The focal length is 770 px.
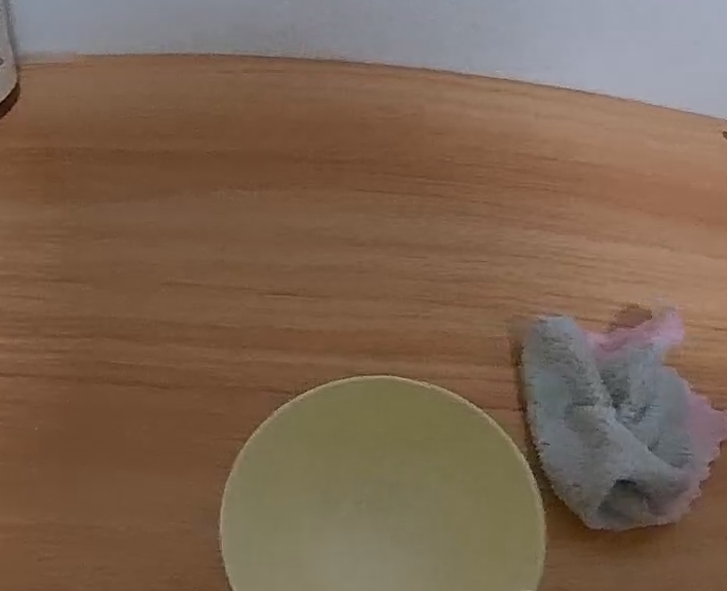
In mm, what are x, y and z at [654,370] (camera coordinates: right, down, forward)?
(135, 30, 331)

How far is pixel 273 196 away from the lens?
406 millimetres

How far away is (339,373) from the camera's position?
0.350 meters

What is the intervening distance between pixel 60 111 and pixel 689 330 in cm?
38.7

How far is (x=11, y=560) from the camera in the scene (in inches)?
11.02

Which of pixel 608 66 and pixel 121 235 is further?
pixel 608 66

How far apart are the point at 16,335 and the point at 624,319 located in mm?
311

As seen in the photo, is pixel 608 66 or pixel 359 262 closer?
pixel 359 262

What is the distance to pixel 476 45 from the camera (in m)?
0.467

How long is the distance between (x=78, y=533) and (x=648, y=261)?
13.05 inches

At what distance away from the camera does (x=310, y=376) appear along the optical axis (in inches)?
13.65

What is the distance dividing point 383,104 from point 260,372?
0.200 metres

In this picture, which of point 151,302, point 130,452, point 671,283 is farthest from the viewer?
point 671,283

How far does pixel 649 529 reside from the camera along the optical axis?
324mm

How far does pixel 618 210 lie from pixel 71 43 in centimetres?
35.7

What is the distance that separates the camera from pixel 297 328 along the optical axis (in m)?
0.361

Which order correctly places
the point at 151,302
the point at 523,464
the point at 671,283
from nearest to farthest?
the point at 523,464, the point at 151,302, the point at 671,283

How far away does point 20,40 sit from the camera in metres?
0.447

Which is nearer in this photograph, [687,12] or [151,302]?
[151,302]

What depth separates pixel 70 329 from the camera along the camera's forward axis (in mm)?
346

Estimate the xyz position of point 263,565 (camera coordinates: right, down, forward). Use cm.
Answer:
(-3.3, 9.1, 24.4)

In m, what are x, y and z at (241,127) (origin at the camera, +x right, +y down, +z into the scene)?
(-0.069, -0.099, 0.434)

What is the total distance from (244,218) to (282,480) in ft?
0.568
